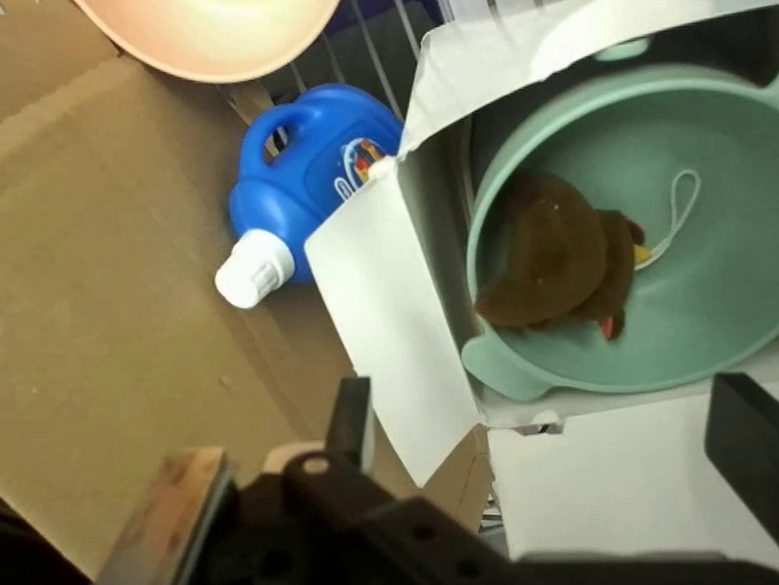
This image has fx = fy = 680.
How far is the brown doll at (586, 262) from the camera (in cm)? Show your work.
Actual size ≈ 4.9 cm
Endpoints: (503, 247), (634, 271)
Size in the image = √((634 − 503)² + (271 − 247)²) = 133 px
Distance from the camera = focal length × actual size ÷ size in the image = 680 × 4.9 ÷ 133 = 25.1 cm
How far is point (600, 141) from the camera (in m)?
0.242
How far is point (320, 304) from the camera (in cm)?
33.4
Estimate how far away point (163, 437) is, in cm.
24.3
